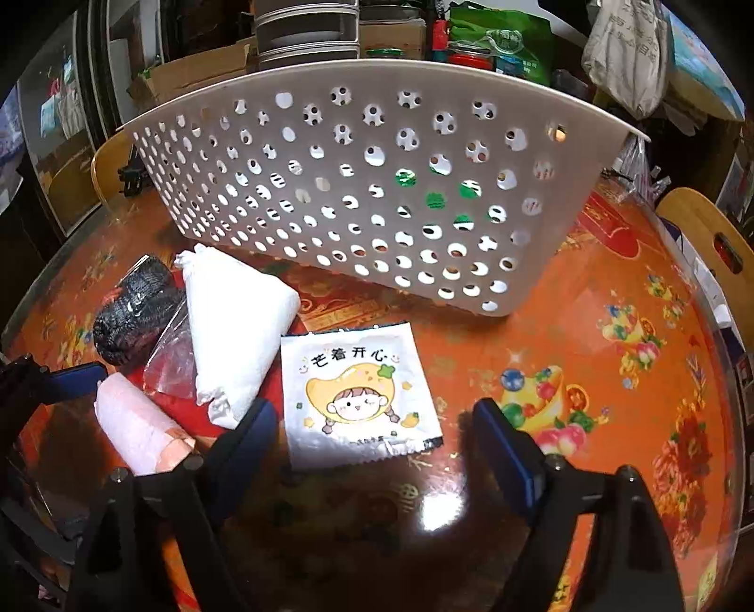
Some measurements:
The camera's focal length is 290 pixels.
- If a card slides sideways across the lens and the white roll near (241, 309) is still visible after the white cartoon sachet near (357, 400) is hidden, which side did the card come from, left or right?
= right
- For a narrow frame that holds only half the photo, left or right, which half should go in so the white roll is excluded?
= right
